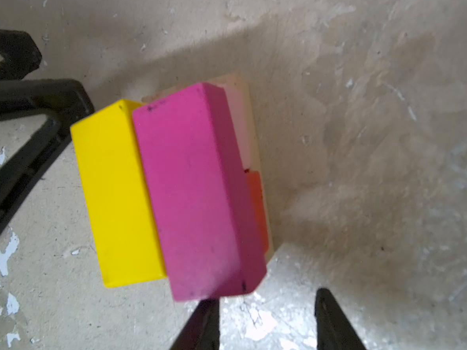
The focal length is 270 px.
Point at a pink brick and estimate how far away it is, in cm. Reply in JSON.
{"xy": [196, 182], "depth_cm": 8.1}
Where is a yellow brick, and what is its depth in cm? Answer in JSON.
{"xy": [130, 259], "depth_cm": 9.2}
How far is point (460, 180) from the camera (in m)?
0.096
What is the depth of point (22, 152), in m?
0.096
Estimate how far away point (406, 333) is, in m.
0.104
